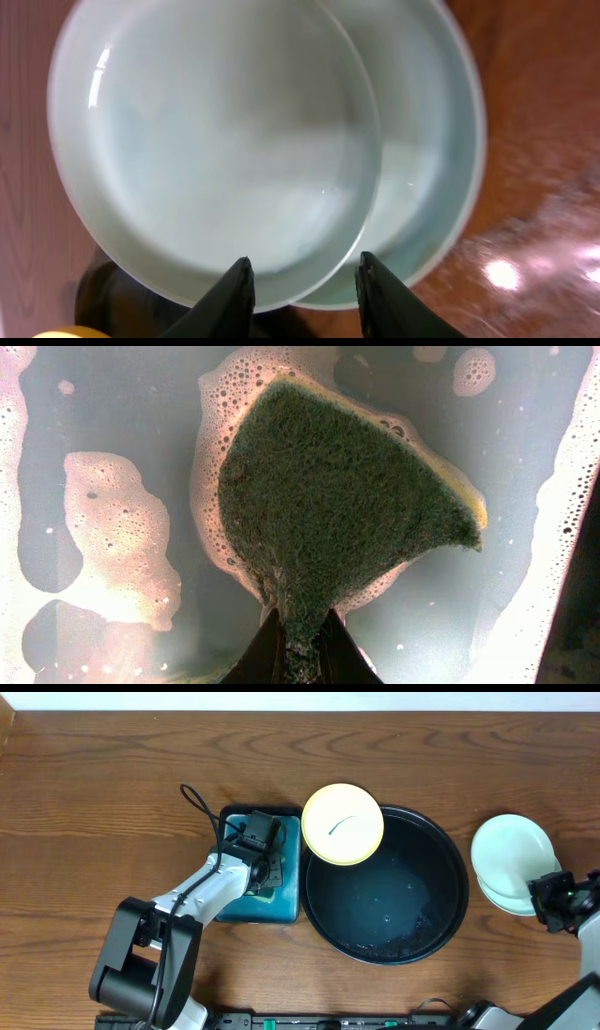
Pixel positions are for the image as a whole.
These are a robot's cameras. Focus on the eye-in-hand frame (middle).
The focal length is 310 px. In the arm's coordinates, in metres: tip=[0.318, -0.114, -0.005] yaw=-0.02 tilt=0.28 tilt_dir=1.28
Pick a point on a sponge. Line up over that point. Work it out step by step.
Sponge: at (327, 515)
Going straight down, the gripper lands at: (299, 623)
Error right in the picture ≈ 0.006 m
Error up in the picture ≈ 0.036 m
Picture right, in the arm's axes = (cos(yaw), sin(yaw)) = (cos(-0.02), sin(-0.02)) = (1.000, -0.020)
Picture up, in the arm's axes = (-sin(yaw), cos(yaw)) = (0.020, 1.000)
Move = error right * picture right + error up * picture up = 0.006 * (1.000, -0.020) + 0.036 * (0.020, 1.000) = (0.007, 0.036) m
Target = tip + move = (0.318, -0.114) + (0.007, 0.036) = (0.325, -0.078) m
Distance to move = sqrt(0.007^2 + 0.036^2) = 0.037 m
Lined up before moving (within 0.02 m)? 0.037 >= 0.02, so no
